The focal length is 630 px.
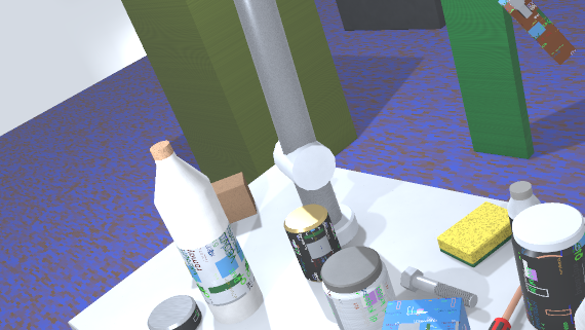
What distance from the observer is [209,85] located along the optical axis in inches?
93.25

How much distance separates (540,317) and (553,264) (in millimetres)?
92

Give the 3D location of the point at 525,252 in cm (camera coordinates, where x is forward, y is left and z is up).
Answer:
(73.1, -27.4, -10.2)

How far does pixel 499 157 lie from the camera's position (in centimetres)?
231.4

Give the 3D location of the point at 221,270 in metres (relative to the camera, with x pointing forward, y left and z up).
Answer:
(0.965, 0.109, -0.162)

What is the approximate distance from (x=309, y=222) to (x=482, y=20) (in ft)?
4.43

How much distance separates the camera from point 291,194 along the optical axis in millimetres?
1309

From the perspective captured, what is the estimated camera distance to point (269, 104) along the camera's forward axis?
100.2 cm

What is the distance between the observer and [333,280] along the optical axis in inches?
31.67

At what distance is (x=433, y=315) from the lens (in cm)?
67.2

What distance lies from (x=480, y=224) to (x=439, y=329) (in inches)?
14.13

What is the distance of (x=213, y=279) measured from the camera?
969 millimetres

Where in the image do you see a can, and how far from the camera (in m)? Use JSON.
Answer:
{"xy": [174, 319], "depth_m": 1.014}

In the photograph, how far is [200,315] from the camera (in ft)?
3.43

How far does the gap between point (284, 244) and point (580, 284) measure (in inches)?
21.89
